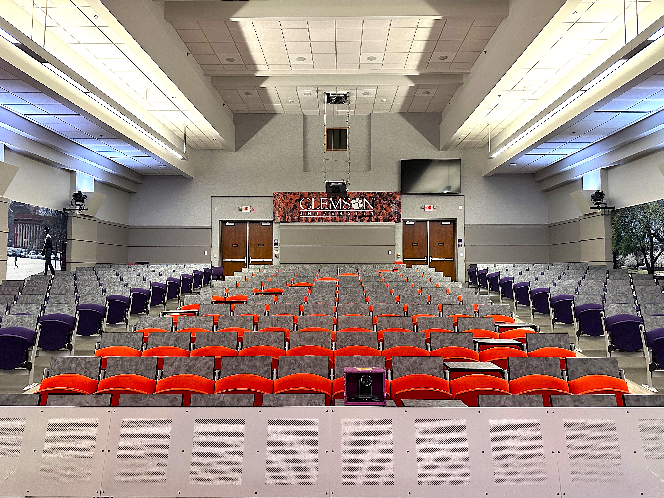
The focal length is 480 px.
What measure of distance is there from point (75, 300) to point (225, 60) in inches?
288

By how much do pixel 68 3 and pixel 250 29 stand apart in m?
3.73

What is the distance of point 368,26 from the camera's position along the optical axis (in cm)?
1055

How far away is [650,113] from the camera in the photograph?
1030cm

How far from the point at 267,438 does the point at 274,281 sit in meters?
8.65

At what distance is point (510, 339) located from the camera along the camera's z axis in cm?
565

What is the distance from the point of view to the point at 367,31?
10820 millimetres

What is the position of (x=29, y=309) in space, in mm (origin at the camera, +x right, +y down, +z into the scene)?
(-4668, 934, 7340)

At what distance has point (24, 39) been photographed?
6.29 meters

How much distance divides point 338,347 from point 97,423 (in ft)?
10.1

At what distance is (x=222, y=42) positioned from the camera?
37.2ft

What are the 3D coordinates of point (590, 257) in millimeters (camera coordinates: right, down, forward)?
(7949, 271, 14633)

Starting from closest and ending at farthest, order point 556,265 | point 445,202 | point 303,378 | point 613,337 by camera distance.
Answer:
1. point 303,378
2. point 613,337
3. point 556,265
4. point 445,202

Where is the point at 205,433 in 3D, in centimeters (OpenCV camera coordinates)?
(-79, 116, 298)

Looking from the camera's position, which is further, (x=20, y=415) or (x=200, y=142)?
(x=200, y=142)

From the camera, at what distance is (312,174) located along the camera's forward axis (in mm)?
17641

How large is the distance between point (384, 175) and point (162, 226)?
8537 millimetres

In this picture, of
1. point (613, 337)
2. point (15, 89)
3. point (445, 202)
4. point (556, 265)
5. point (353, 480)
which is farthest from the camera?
point (445, 202)

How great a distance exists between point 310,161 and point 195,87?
6.07 metres

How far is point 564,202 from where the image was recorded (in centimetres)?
1662

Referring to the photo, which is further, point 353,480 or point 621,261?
point 621,261

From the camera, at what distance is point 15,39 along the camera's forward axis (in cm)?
600
